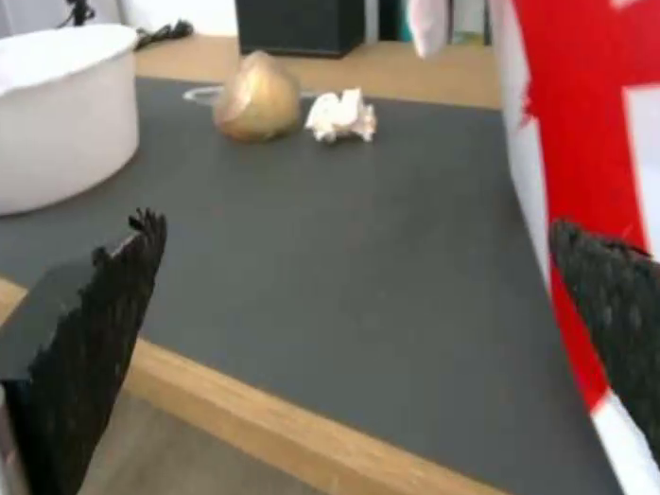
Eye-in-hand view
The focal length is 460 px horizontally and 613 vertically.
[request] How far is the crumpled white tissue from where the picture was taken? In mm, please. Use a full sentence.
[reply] From the lens, the crumpled white tissue is about 474 millimeters away.
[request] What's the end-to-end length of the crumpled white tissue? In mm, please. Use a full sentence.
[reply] Tip to tip, the crumpled white tissue measures about 71 millimeters.
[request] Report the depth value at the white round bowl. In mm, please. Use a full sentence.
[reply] Looking through the camera, the white round bowl is about 376 millimeters away.
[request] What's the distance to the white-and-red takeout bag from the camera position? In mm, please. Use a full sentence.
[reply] The distance between the lens and the white-and-red takeout bag is 145 millimeters.
